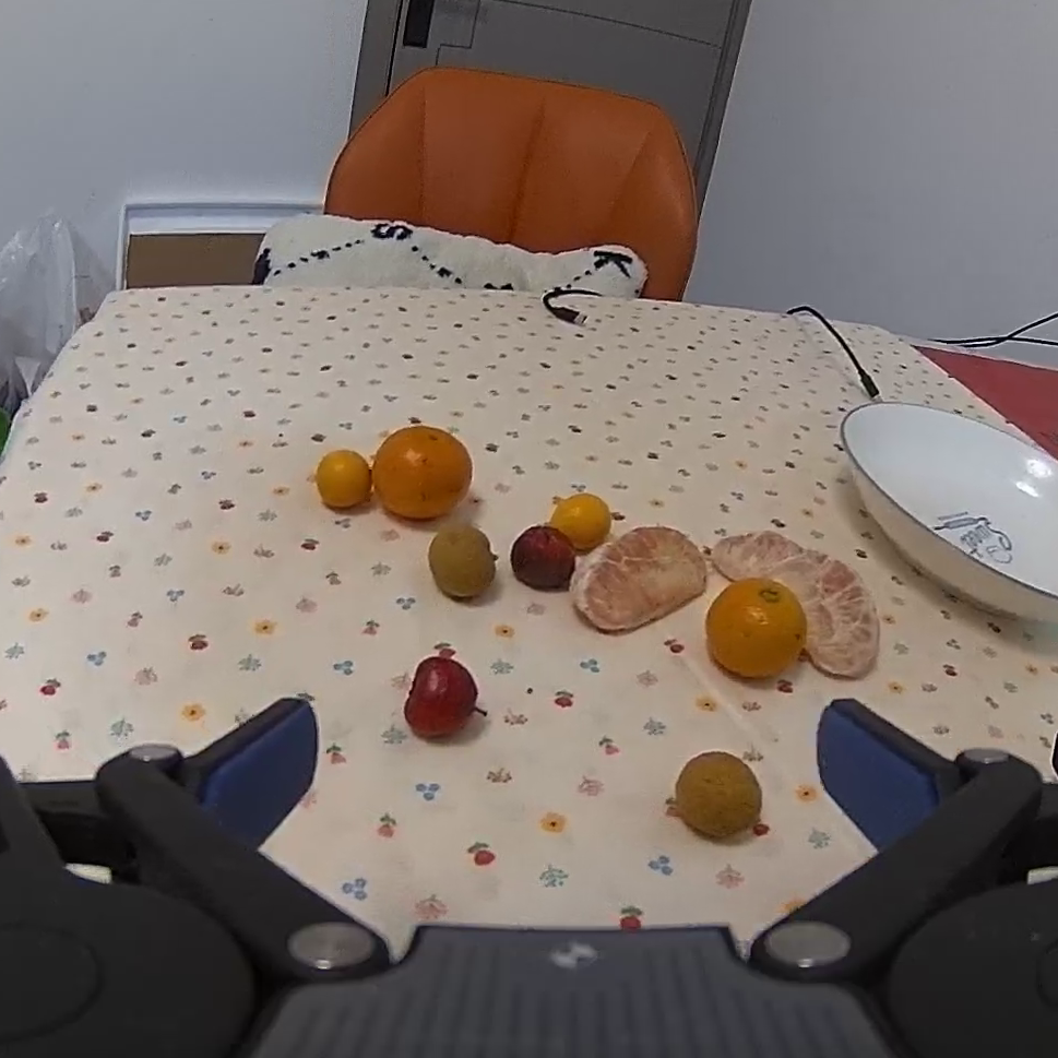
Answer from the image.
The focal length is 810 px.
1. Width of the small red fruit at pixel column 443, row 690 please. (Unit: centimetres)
2.1
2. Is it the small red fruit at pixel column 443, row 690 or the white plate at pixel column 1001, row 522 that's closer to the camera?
small red fruit
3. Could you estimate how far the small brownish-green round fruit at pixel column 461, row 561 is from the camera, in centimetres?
30.7
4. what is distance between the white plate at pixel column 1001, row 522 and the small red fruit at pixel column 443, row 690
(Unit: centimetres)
37.4
